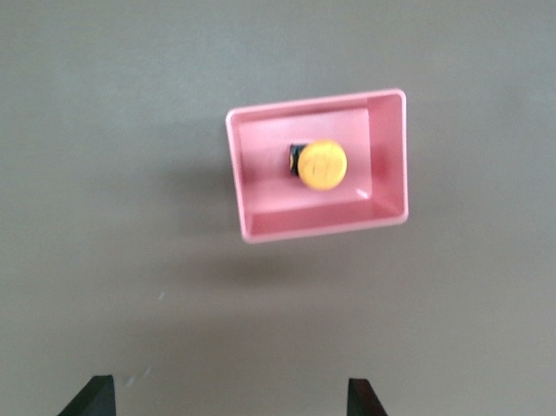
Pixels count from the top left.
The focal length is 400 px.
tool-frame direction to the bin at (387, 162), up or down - Up.
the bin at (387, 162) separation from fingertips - 271 mm.
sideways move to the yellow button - Right 59 mm.
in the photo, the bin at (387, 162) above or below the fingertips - Above.
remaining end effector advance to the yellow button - 162 mm.
